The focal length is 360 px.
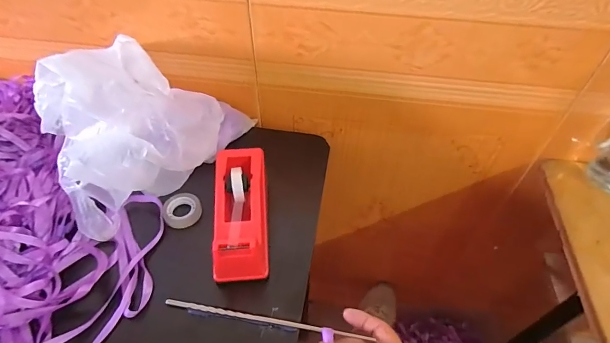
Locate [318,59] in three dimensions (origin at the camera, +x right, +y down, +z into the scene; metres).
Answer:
(0.020, -0.158, 0.508)

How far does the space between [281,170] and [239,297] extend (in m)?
0.260

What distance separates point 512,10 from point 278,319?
443 mm

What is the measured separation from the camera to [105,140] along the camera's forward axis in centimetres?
35.5

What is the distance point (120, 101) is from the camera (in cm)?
35.0

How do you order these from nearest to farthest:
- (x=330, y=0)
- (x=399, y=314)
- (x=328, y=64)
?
(x=330, y=0), (x=328, y=64), (x=399, y=314)

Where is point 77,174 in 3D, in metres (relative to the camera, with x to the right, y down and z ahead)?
(-0.220, 0.003, 0.353)

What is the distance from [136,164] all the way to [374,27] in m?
0.329

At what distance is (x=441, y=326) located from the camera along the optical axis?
3.184 ft

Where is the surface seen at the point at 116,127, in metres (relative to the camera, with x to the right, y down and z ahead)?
(-0.184, -0.043, 0.354)

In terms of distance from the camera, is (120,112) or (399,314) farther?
(399,314)

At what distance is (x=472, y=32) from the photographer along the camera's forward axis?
1.455ft

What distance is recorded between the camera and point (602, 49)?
17.27 inches

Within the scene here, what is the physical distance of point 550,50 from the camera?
444 millimetres

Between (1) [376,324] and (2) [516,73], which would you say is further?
(2) [516,73]

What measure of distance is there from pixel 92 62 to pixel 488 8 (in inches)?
17.17

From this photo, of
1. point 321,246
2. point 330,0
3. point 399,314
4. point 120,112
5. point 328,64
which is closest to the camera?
point 120,112

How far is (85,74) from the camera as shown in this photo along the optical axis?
1.115 ft

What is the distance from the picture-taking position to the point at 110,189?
38.0 cm

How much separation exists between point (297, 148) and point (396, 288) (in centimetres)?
57.4

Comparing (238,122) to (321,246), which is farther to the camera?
(321,246)

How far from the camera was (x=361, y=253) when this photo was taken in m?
0.914

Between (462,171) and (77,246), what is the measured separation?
594 mm
